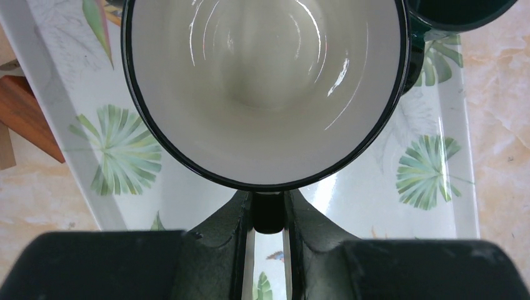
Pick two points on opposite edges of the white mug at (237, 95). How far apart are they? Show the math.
Real size ≈ 9.0 cm
Edges: (131, 95), (390, 95)
Apparent size = 390 − 131 = 259 px
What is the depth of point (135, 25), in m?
0.09
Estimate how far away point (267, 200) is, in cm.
12.2
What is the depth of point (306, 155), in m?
0.11
